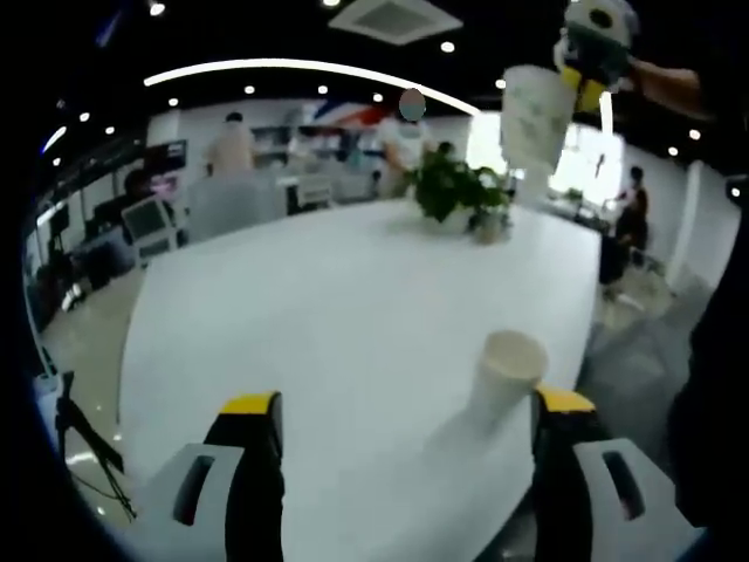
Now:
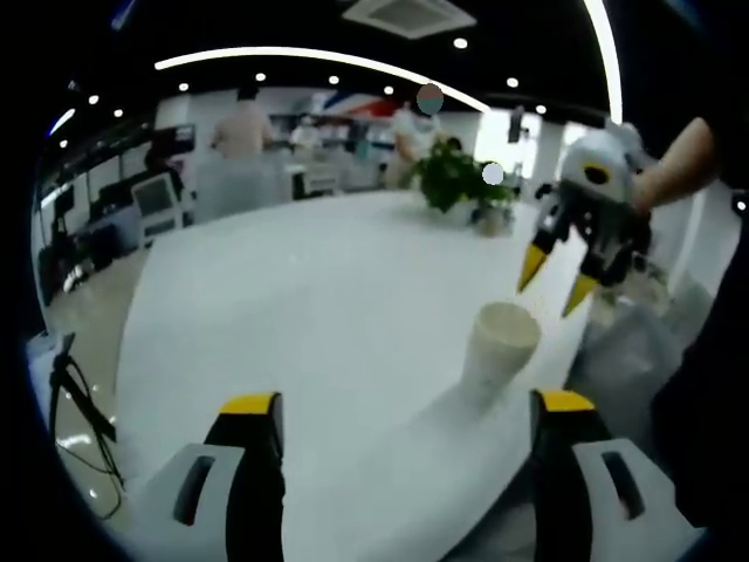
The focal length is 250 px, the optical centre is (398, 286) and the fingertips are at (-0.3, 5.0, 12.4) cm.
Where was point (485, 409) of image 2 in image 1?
[491, 431]
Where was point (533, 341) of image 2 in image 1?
[539, 371]
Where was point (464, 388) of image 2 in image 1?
[470, 413]
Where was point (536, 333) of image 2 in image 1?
[542, 361]
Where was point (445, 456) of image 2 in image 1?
[453, 480]
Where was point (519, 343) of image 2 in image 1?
[525, 375]
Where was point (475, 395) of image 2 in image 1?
[482, 418]
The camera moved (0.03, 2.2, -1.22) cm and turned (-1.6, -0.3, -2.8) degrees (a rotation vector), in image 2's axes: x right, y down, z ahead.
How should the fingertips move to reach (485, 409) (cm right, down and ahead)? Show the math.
Match in image 1: (491, 431)
Lens distortion: too large to triangulate
Depth ≈ 26.8 cm
Right of the camera ≈ 10.6 cm
Down from the camera ≈ 15.1 cm
Offset = (right, down, depth) − fingertips = (10.6, 15.1, 26.8) − (-0.3, 5.0, 12.4) = (10.9, 10.1, 14.4) cm
Between the fingers? no
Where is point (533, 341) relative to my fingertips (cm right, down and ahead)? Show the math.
Match in image 1: (539, 371)
Lens distortion: too large to triangulate
Depth ≈ 21.9 cm
Right of the camera ≈ 13.4 cm
Down from the camera ≈ 5.4 cm
Offset = (right, down, depth) − fingertips = (13.4, 5.4, 21.9) − (-0.3, 5.0, 12.4) = (13.7, 0.4, 9.5) cm
Between the fingers? no
